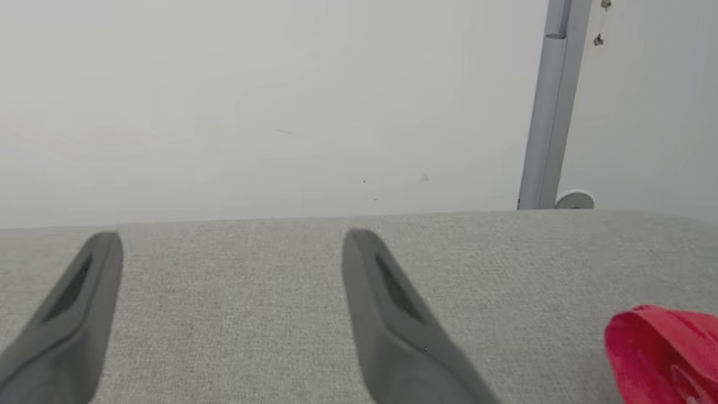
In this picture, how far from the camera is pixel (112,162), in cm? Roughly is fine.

Its depth is about 56 centimeters.

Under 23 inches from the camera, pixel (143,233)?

Yes.

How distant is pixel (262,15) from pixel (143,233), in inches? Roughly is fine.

I'd say 10 inches.

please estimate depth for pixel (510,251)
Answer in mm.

Close to 401 millimeters.

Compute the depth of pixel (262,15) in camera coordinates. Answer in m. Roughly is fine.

About 0.51 meters.

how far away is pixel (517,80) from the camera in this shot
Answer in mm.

Roughly 597 millimeters from the viewpoint.

